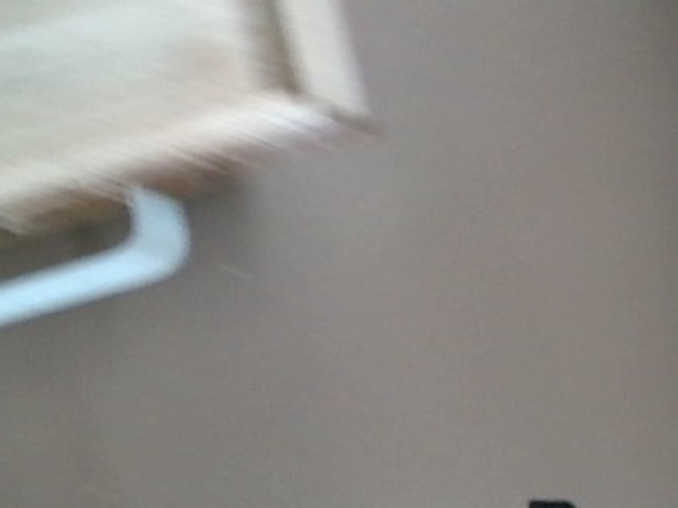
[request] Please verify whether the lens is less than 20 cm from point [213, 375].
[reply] No.
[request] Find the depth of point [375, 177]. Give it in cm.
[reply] Its depth is about 54.3 cm.
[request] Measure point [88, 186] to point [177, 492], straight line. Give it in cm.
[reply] My estimate is 25.8 cm.
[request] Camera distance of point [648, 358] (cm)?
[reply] Close to 59.8 cm.
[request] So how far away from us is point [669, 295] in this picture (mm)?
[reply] It's about 599 mm away.
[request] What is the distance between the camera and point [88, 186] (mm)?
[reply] Depth: 325 mm.
